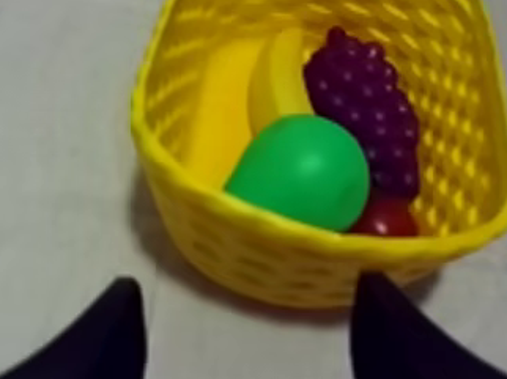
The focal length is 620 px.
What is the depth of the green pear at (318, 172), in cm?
29.5
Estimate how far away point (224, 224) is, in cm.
23.7
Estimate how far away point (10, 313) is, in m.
0.282
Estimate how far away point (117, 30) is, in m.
0.406
